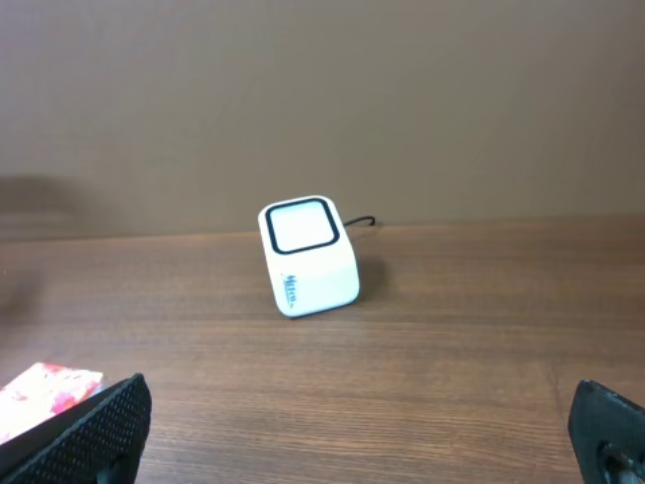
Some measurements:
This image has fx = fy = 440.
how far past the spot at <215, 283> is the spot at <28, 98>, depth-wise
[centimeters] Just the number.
11.9
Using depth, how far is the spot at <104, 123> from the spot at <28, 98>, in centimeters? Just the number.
11.7
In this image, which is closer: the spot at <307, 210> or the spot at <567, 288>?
spot at <567, 288>
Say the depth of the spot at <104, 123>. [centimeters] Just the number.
66.5
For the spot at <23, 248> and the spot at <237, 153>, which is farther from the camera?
spot at <23, 248>
